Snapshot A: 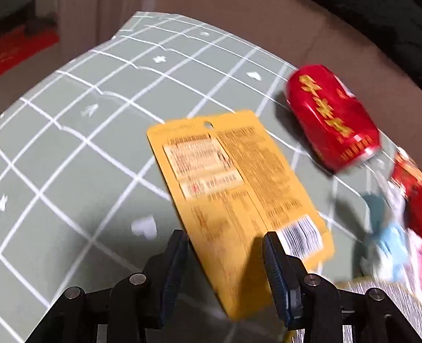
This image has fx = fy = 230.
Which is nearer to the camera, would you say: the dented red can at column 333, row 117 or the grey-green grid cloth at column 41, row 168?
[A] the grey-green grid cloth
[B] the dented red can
[A]

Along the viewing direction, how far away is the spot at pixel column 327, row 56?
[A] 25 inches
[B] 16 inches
[B]

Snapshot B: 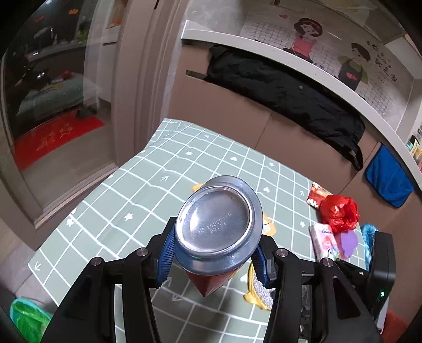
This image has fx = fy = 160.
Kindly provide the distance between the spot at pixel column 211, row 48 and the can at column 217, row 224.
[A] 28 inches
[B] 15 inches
[A]

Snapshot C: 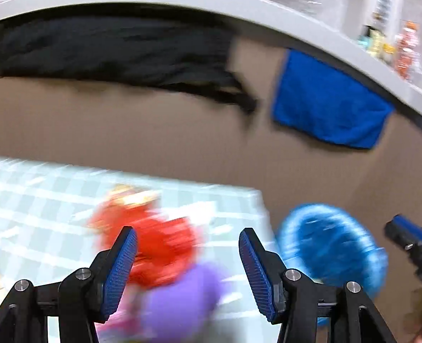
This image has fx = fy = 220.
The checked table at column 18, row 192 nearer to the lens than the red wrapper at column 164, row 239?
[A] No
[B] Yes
[A]

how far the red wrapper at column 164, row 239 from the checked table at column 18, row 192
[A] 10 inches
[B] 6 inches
[A]

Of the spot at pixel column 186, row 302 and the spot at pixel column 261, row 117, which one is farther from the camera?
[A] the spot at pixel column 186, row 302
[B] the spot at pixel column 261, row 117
[B]

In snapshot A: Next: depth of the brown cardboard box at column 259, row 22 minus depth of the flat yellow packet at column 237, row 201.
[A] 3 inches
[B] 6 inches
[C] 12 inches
[C]

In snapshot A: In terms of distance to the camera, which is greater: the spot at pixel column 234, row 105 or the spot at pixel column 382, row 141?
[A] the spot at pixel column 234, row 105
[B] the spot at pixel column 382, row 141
[B]

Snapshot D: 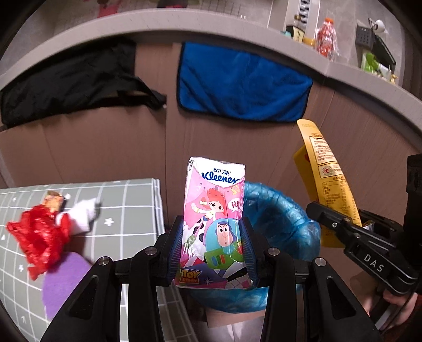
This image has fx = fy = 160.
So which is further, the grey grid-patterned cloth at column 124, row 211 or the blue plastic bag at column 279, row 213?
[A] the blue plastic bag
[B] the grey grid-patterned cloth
[A]

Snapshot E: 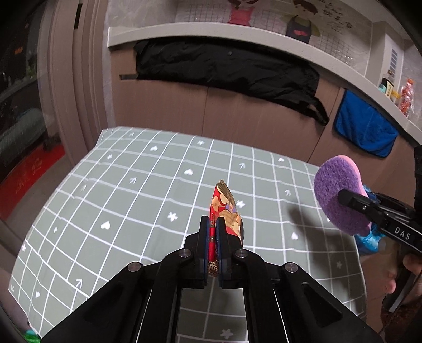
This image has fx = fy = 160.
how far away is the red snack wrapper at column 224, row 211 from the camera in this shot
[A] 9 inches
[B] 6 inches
[B]

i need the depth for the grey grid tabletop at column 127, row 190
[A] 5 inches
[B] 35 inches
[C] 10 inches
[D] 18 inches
[C]

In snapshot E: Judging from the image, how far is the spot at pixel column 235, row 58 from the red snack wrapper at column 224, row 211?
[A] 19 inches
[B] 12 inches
[A]

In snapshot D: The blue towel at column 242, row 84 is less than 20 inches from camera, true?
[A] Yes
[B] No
[A]

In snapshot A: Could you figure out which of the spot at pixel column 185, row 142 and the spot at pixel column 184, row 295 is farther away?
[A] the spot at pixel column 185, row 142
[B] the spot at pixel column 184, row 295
[A]

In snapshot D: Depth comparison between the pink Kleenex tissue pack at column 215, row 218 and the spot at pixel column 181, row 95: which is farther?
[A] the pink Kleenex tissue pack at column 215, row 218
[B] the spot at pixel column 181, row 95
[B]

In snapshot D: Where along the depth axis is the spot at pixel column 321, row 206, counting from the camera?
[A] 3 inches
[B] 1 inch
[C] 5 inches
[C]

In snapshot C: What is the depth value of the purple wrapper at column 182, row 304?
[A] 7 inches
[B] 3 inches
[A]

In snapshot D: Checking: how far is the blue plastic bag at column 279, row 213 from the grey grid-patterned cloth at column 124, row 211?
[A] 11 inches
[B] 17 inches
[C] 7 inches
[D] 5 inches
[A]

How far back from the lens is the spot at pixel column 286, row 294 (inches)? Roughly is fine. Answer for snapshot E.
2 inches

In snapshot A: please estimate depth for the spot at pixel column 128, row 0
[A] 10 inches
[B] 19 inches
[B]

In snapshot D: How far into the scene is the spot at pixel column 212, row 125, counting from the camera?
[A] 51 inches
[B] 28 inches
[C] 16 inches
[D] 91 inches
[C]

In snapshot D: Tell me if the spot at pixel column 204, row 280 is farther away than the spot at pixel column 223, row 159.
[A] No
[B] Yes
[A]

